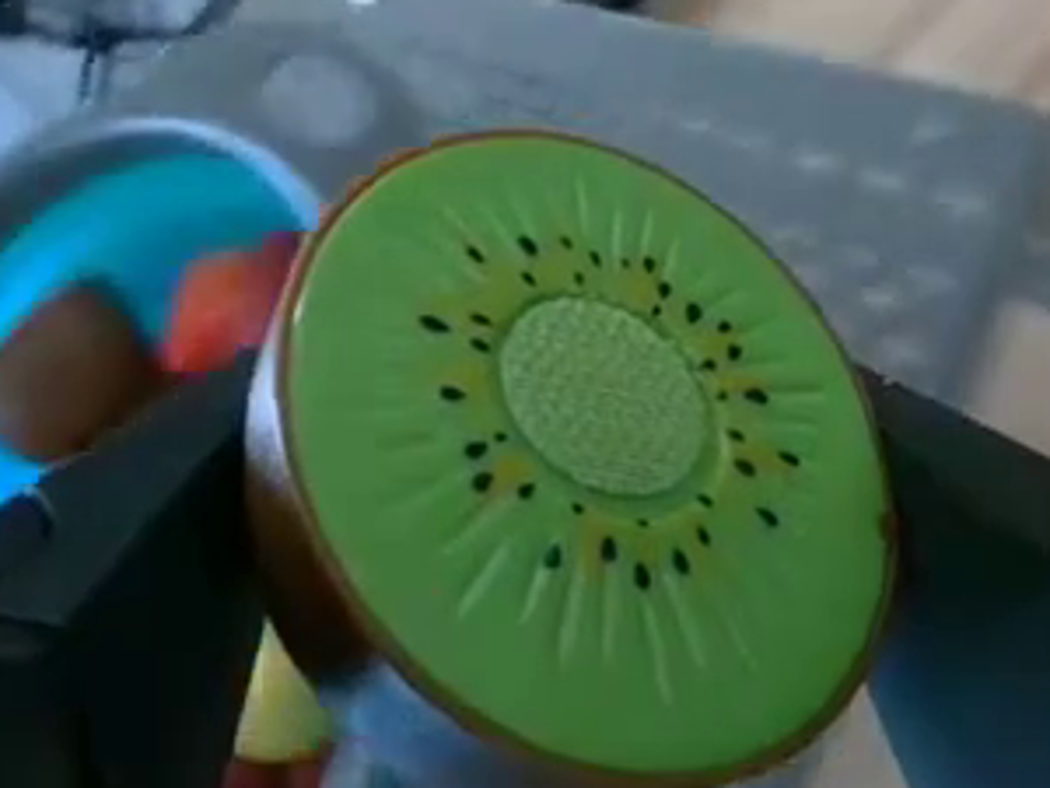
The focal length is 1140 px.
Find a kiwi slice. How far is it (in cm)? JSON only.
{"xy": [582, 485], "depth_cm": 7.7}
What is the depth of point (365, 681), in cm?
7.1
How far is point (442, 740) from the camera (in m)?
0.068
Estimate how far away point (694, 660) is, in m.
0.072
